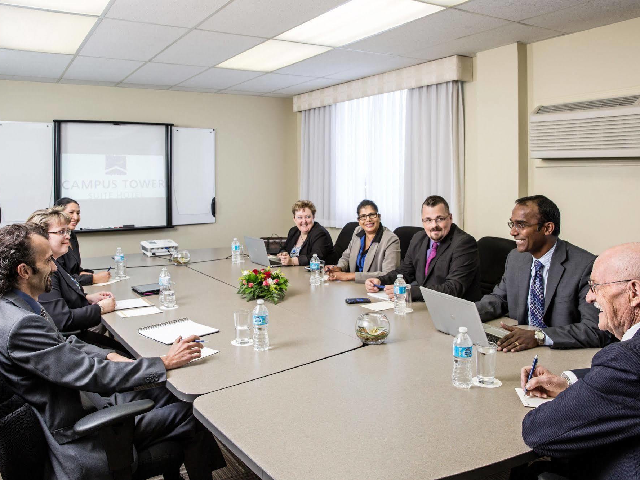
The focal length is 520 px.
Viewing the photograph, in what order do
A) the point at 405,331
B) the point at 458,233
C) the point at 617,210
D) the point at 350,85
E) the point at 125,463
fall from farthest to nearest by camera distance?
the point at 350,85
the point at 617,210
the point at 458,233
the point at 405,331
the point at 125,463

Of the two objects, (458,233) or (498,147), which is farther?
(498,147)

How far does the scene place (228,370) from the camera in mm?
2063

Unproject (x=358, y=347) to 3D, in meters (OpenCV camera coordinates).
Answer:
(0.17, 0.48, 2.33)

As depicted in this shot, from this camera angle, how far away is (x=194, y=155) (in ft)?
22.7

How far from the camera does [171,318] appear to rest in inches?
113

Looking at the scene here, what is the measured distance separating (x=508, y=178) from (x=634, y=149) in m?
1.05

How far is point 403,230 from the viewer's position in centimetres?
525

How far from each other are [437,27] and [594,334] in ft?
8.63

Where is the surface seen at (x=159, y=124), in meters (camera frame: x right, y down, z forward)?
(-2.05, -1.47, 6.61)

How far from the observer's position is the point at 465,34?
415 centimetres

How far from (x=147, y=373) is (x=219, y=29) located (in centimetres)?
284

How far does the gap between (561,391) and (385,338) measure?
92 cm

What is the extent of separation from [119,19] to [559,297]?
10.9 ft

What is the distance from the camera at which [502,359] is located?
2.13 meters

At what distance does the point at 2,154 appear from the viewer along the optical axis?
575 cm

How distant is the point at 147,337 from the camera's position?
2.54 meters

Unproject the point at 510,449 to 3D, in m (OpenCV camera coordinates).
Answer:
(0.52, 0.57, 1.44)

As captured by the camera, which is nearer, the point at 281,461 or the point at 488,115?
the point at 281,461

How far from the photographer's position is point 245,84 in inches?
247

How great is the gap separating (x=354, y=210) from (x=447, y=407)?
4.94 metres

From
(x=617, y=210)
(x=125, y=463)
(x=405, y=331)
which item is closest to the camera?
(x=125, y=463)

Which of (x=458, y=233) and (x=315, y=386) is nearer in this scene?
(x=315, y=386)
